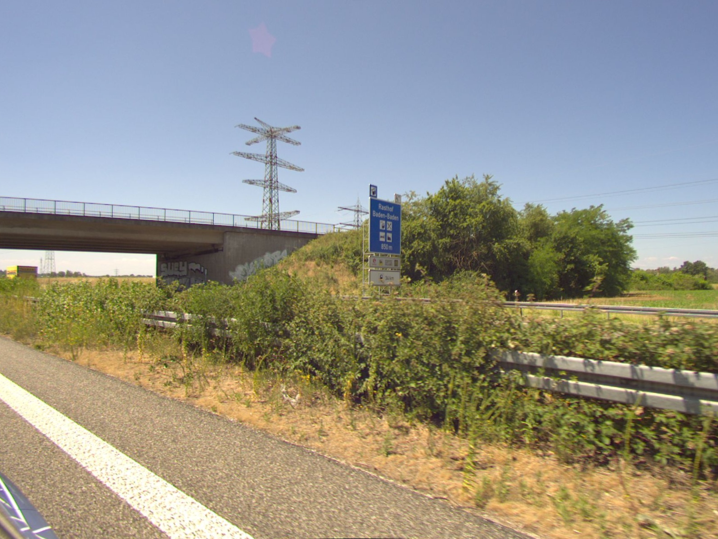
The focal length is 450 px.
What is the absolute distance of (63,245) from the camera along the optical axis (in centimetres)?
4816

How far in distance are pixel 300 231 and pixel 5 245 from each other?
3035cm

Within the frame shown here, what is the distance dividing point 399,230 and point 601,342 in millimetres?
29525

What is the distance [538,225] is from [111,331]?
172 feet

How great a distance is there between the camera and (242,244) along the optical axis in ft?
154

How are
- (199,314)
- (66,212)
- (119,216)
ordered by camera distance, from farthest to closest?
1. (119,216)
2. (66,212)
3. (199,314)

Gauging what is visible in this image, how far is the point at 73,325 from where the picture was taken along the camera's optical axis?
1055 cm

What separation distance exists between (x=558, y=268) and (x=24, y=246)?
5666cm

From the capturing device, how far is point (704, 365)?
10.2 ft

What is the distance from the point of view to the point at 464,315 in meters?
4.37

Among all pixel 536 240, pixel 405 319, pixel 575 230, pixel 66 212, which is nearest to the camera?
pixel 405 319

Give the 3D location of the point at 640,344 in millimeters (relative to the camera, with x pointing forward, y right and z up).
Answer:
(3439, 2169, -563)

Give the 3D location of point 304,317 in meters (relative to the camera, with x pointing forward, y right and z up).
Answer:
(6.41, -0.77, -0.67)

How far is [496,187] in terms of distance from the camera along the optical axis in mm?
46854

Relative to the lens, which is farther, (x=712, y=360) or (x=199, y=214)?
(x=199, y=214)

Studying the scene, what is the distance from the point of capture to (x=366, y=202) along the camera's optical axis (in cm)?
3048

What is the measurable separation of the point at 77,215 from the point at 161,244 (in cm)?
808

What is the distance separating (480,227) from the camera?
146ft

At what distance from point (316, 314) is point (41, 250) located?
56.3 meters

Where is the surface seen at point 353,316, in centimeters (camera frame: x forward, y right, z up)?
(532, -6, -54)

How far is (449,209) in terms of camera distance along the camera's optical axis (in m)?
45.5

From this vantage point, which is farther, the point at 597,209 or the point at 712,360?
the point at 597,209

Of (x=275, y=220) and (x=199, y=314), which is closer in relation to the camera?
(x=199, y=314)
